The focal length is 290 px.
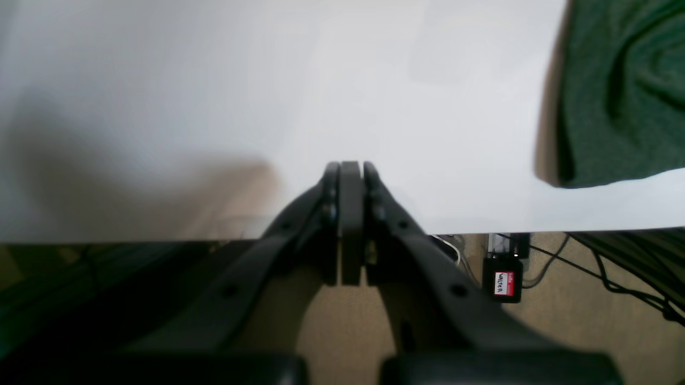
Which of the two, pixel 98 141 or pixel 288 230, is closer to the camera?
pixel 288 230

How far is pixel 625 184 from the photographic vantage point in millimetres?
150

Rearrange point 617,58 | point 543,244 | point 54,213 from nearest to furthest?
1. point 617,58
2. point 54,213
3. point 543,244

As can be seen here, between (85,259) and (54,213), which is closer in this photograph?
(54,213)

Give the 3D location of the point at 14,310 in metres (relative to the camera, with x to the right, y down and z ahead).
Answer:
(-0.373, 0.129, 0.316)

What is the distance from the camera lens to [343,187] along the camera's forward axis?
101mm

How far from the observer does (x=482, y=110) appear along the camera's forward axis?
0.494 feet

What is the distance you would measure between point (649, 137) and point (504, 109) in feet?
0.24

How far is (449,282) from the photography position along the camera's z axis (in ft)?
0.21

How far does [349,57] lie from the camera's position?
0.15 m

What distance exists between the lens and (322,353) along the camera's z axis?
0.97 m

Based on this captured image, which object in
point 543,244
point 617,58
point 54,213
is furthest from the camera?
point 543,244

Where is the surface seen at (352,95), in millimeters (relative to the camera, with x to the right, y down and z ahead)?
(3, -54, 157)

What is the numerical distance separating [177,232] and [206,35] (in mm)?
119

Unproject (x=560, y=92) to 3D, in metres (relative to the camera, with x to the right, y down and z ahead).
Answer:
(0.107, -0.052, 0.145)

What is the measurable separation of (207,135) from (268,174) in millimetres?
43

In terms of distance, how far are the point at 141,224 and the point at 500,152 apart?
0.22 m

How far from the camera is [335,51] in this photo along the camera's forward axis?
0.15 metres

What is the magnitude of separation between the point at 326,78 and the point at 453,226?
108 millimetres

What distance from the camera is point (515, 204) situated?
159 millimetres

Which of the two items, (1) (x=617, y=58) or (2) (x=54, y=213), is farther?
(2) (x=54, y=213)

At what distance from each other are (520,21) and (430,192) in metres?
0.09

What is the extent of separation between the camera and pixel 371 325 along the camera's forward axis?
3.043 ft
